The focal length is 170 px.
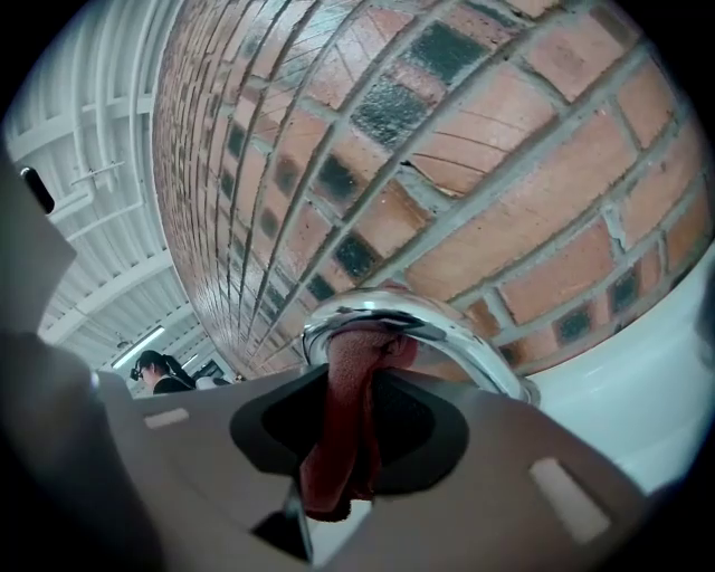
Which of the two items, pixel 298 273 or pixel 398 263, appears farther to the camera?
pixel 298 273

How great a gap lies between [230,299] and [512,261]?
66.1 cm

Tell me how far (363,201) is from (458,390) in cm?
14.9

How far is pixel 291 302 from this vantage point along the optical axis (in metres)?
0.281

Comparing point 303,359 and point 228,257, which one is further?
point 303,359

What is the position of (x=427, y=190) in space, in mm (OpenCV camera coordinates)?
(52, -69, 111)

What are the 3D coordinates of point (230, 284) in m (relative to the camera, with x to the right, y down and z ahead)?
(-0.355, 0.003, 0.407)

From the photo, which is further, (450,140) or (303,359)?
(303,359)

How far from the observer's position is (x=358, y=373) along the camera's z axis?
92 mm

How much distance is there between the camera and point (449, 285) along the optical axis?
0.455 ft

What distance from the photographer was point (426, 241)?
13.1 cm

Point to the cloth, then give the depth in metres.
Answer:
[344,430], 0.079 metres

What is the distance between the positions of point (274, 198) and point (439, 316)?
21.6 cm

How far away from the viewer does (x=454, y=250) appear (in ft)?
0.405

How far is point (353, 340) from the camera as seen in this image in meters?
0.097

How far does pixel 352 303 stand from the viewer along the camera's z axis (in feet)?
0.327

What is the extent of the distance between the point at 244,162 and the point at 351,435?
0.312 meters

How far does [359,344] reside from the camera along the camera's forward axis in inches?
3.81
